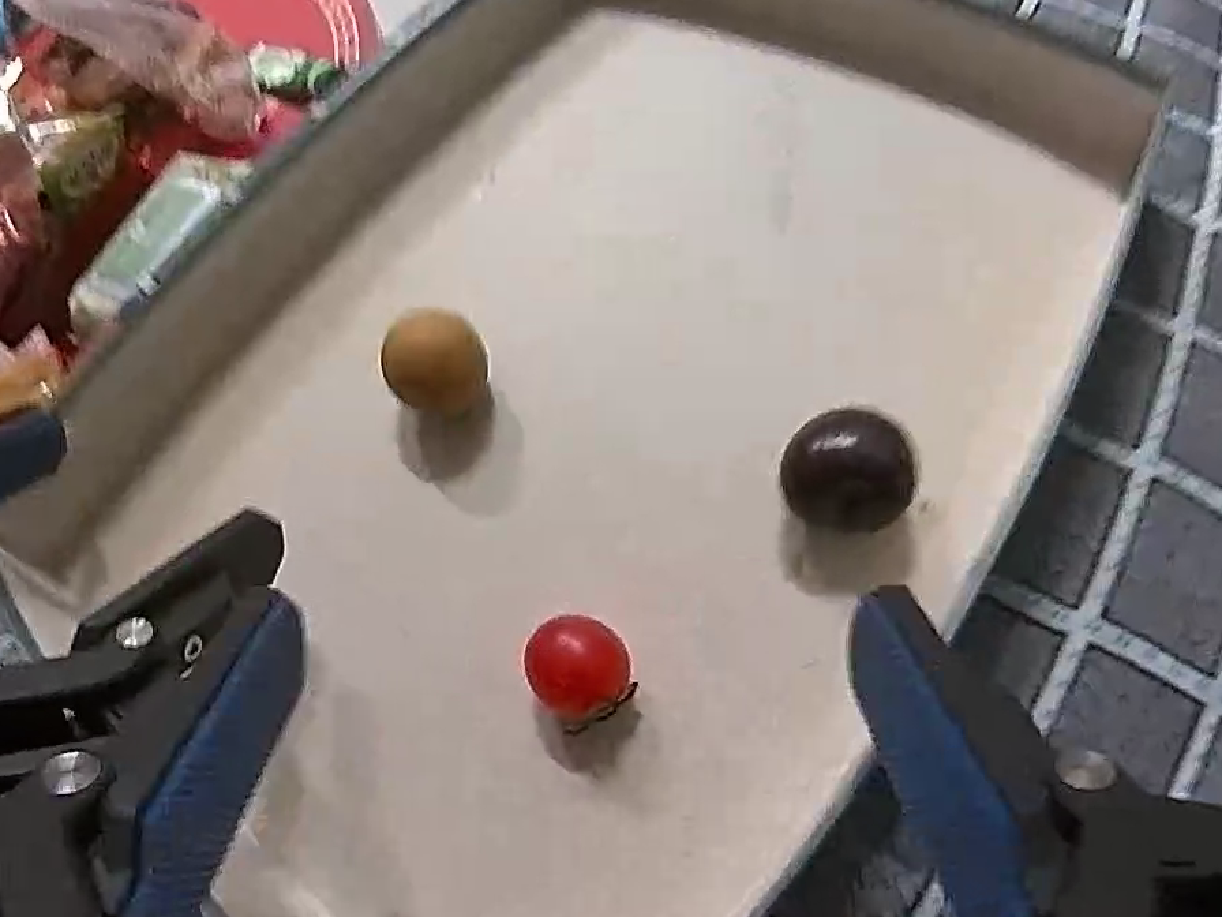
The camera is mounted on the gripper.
On screen, must the red tomato @ (576,658) move down or up to reach the tan round fruit @ (431,351)?
Answer:
up
Which way must the red tomato @ (576,658) move to reach the dark fruit @ (848,474), left or right?
Answer:
right
Is the tan round fruit @ (431,351) narrow enough to fit between the fingers when they open to 0.01 m?
Answer:
no
With the tan round fruit @ (431,351) as the reference, is the dark fruit @ (848,474) to its left or right in the image?
Answer:
right
Down or up: in the picture, where is the dark fruit @ (848,474) compared with the red tomato @ (576,658)?
Answer:
up
